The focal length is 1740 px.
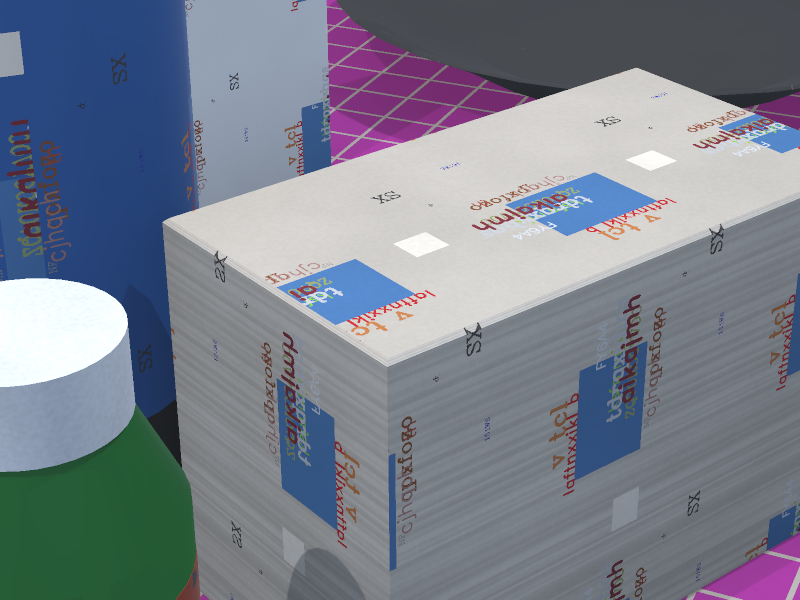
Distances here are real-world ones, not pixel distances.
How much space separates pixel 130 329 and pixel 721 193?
10.8cm

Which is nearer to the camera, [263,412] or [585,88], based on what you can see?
[263,412]

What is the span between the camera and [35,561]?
231mm

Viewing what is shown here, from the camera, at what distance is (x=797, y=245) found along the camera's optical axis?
12.40 inches

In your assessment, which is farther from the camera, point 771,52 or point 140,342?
point 771,52

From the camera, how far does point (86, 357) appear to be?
0.752 ft

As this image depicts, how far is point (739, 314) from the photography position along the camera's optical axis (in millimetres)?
312

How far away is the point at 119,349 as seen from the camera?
23.3 centimetres

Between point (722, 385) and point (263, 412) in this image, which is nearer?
point (263, 412)

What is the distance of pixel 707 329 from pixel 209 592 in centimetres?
10.8

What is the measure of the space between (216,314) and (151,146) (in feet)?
0.103

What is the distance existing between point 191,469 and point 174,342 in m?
0.026

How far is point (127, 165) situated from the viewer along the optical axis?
11.69 inches

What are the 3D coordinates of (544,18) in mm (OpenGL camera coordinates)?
(51, 100, -620)

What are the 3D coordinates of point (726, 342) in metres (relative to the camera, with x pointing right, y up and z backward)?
(0.059, -0.008, -0.312)

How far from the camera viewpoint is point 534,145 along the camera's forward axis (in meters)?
0.329

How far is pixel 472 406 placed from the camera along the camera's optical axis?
0.275m

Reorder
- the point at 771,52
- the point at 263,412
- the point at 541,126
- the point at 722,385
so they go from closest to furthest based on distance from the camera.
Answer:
the point at 263,412, the point at 722,385, the point at 541,126, the point at 771,52

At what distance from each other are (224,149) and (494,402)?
0.227 meters

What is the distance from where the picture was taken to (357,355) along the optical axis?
10.43 inches

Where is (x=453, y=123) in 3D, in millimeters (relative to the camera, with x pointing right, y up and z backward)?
(17, 55, -546)

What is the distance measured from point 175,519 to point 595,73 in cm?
35.7

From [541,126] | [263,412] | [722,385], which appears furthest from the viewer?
[541,126]
